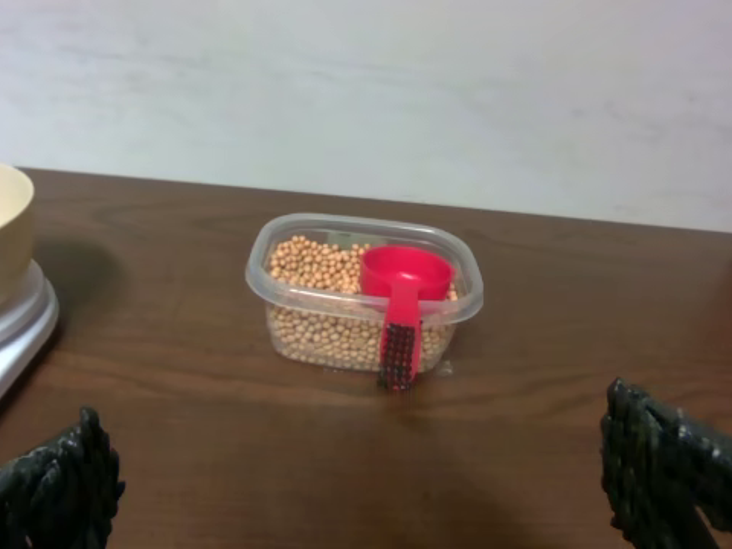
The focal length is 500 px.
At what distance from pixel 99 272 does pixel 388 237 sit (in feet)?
0.81

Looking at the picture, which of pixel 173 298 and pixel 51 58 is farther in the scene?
pixel 51 58

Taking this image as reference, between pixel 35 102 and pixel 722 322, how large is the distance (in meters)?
0.74

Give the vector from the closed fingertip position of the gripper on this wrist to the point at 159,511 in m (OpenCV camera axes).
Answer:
(-0.101, 0.086, 0.152)

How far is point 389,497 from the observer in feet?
0.89

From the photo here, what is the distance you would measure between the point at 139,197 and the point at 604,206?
562 mm

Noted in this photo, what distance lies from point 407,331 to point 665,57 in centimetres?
48.6

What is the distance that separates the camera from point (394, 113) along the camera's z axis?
55.9cm

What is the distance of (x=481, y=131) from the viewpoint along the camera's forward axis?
1.887 feet

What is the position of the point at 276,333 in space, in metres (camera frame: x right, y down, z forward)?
(-0.062, 0.040, 0.339)

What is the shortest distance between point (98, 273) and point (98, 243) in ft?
0.19

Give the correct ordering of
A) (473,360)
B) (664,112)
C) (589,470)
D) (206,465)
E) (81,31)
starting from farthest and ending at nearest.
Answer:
1. (664,112)
2. (81,31)
3. (473,360)
4. (589,470)
5. (206,465)

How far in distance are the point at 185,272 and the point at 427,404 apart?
24.0 centimetres

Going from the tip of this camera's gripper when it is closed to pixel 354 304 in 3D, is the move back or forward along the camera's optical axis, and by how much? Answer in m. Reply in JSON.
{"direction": "forward", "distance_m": 0.204}

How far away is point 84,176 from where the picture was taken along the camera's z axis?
57.6 cm

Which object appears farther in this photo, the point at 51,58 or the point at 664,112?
the point at 664,112

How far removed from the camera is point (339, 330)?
0.32m

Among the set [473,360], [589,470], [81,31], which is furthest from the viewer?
[81,31]

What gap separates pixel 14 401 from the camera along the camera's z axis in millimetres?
289

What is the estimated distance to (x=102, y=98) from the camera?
536 mm

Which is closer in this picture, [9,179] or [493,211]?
[9,179]

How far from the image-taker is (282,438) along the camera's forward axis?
295mm

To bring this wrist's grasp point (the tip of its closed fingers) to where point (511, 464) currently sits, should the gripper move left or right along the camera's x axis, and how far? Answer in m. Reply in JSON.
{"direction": "right", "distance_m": 0.092}

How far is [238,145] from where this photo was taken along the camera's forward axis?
570mm

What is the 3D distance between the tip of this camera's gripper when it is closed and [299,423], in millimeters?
223

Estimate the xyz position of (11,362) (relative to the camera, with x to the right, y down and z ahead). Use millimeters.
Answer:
(-216, 54, 290)

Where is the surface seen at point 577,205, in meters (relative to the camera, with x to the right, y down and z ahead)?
(0.264, -0.087, 0.631)
